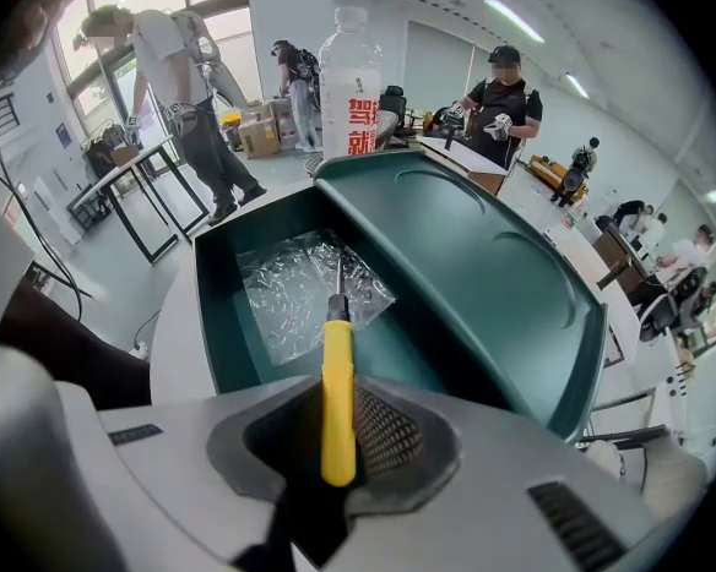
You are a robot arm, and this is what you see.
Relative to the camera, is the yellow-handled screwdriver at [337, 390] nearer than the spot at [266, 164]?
yes
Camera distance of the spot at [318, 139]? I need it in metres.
2.262 metres
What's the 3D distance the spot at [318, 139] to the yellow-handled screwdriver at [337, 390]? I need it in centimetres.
316.2 centimetres
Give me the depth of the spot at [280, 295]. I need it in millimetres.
152 millimetres
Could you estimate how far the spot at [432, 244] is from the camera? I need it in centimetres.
11.2 centimetres
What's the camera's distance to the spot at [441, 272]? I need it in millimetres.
100 millimetres
